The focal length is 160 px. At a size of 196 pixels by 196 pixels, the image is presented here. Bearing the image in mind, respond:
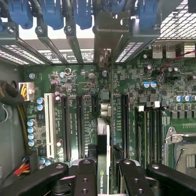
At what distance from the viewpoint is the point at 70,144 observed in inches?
8.77

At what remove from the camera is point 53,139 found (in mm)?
214

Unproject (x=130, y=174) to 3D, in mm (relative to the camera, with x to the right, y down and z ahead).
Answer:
(18, 43, 90)

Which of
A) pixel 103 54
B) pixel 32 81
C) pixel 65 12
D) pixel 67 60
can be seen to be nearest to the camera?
pixel 65 12

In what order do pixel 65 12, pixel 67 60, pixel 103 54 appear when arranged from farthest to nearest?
pixel 67 60 > pixel 103 54 > pixel 65 12

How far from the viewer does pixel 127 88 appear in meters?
0.226

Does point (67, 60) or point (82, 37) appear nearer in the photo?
point (82, 37)

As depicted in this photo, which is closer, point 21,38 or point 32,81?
point 21,38

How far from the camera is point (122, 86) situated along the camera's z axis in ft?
0.740

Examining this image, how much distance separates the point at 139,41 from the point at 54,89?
0.446ft

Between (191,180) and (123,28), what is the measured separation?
10.2 cm

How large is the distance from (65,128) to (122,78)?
4.15 inches

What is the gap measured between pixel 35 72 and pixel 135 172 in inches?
7.26

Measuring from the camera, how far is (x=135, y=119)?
0.744 feet

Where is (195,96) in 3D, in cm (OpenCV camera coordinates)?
(13.4, -0.2, 22.0)

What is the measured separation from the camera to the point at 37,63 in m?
0.201

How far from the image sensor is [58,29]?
4.31 inches

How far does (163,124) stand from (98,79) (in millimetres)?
114

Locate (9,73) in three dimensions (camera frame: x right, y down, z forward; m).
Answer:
(-0.107, -0.030, 0.192)

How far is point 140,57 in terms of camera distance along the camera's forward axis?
224mm

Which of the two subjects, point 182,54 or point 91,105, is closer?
point 182,54

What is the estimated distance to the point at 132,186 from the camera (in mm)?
78

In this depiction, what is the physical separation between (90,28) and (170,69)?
0.144 m
